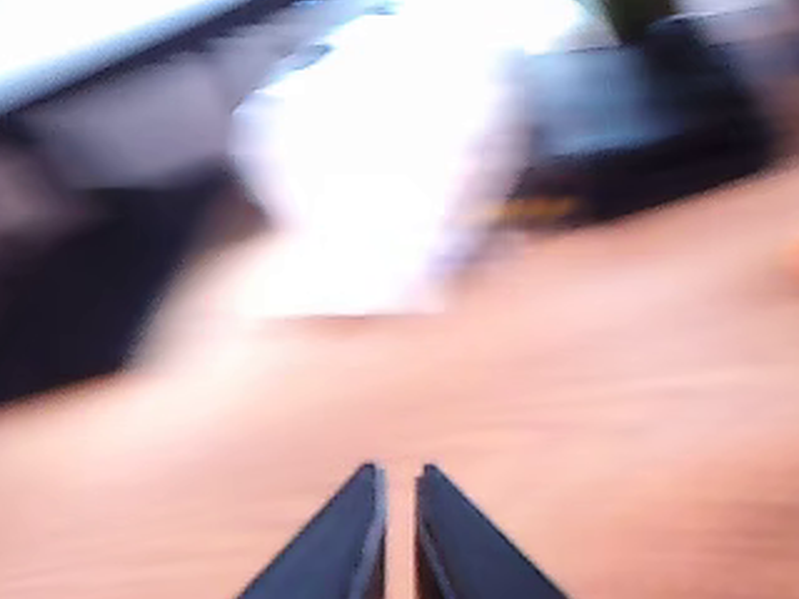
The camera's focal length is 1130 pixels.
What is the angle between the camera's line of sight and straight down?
59°
